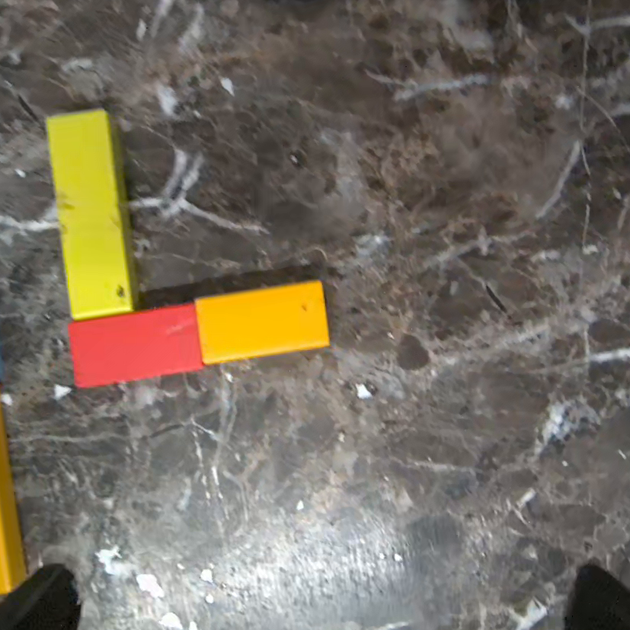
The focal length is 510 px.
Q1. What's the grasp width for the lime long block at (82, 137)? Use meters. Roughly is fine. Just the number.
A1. 0.03

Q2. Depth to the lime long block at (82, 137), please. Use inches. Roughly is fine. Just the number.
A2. 9

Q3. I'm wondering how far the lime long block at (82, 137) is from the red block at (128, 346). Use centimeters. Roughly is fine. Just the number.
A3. 9

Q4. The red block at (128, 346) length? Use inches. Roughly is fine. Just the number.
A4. 2

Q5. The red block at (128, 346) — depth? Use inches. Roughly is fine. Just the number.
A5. 9

